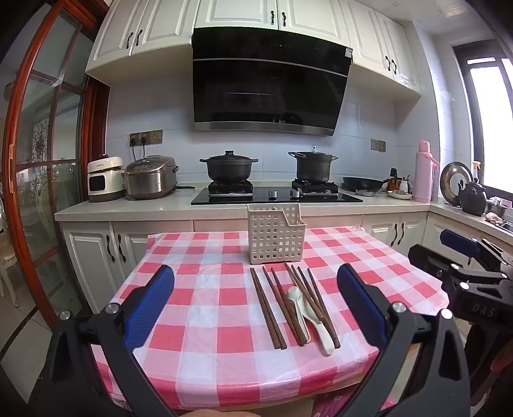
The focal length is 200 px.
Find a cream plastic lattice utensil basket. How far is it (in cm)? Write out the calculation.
Location: (276, 236)
Edges: (248, 234), (305, 233)
Apparent size = √((305 − 248)² + (234 − 233)²) = 57 px
Real size ≈ 14.5 cm
Depth = focal length × real size ÷ apparent size = 200 × 14.5 ÷ 57 = 50.9 cm
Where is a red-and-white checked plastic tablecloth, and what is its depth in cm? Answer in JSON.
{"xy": [199, 308], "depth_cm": 33.5}
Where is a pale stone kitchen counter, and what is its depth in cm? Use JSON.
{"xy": [154, 207], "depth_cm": 73.9}
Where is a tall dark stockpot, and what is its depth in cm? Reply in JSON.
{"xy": [313, 167], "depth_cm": 97.1}
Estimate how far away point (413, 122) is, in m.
1.110
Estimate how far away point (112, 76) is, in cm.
83.4
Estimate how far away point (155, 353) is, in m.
0.214
